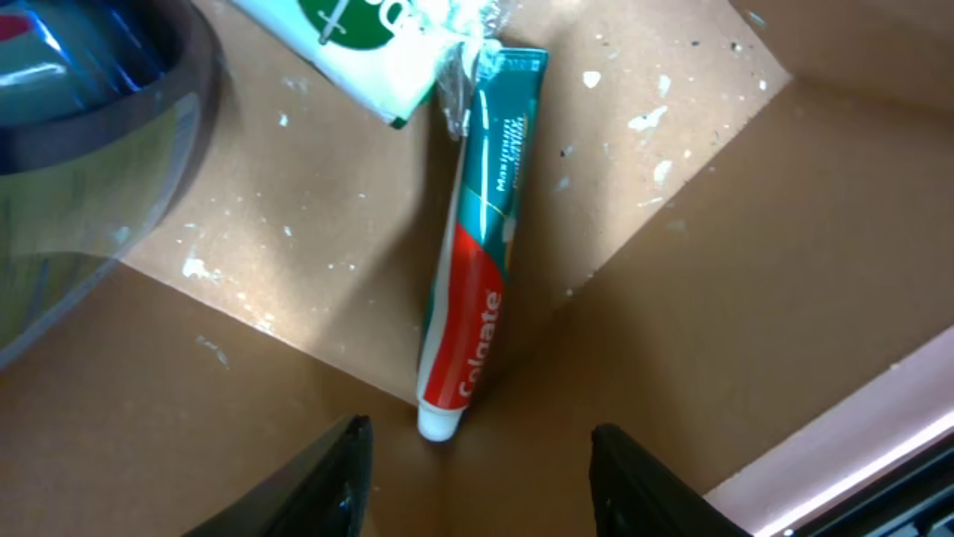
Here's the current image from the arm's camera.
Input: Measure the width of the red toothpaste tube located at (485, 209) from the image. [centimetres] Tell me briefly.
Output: The real-world width of the red toothpaste tube located at (485, 209) is close to 2.0 cm.
